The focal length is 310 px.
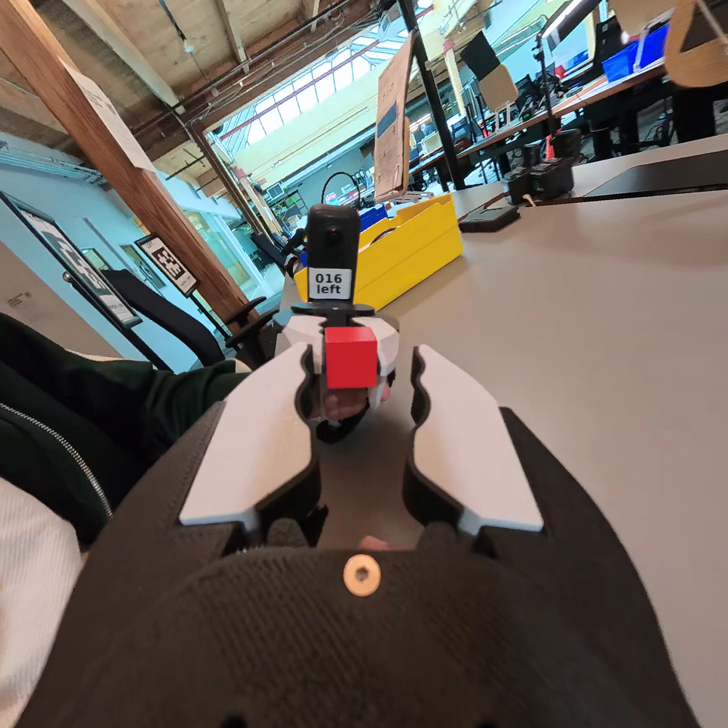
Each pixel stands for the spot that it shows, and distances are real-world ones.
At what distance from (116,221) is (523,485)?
261.39 inches

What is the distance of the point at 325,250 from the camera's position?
0.265 metres

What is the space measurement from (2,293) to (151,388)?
171.49 inches

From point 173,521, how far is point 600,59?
3884 millimetres

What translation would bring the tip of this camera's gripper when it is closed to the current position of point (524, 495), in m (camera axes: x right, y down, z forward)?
(0.036, 0.036, -0.078)

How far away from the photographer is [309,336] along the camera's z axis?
176 mm

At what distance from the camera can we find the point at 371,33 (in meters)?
4.997

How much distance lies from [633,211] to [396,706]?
21.00 inches

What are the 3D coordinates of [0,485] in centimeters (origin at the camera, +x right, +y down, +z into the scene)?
(-26.5, 8.9, 22.3)

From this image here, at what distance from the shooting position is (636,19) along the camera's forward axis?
1.328m

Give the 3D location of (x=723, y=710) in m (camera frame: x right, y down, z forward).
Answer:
(0.115, 0.111, 0.097)

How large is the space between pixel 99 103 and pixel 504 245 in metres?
2.006

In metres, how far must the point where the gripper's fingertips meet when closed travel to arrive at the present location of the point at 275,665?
0.115

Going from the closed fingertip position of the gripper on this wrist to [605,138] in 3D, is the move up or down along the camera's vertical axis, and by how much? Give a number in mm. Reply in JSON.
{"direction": "up", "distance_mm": 1448}

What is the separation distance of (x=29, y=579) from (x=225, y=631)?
0.277 meters

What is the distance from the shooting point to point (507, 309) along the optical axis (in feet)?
1.124

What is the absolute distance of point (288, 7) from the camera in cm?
436.4

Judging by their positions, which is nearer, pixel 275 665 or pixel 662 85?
pixel 275 665

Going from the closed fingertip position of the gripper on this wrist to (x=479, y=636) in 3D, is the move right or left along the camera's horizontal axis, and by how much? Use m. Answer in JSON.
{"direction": "right", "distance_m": 0.017}

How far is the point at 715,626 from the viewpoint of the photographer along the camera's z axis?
0.111 metres

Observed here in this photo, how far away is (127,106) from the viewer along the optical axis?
4.378 meters

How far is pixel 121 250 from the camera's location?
15.192ft

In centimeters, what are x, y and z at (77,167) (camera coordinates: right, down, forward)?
(-389.2, -267.4, 415.5)

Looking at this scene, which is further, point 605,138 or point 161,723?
point 605,138

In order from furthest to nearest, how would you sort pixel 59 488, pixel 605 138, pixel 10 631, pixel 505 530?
pixel 605 138, pixel 59 488, pixel 10 631, pixel 505 530

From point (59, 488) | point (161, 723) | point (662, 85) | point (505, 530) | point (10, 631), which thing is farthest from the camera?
point (662, 85)

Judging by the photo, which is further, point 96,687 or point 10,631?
point 10,631
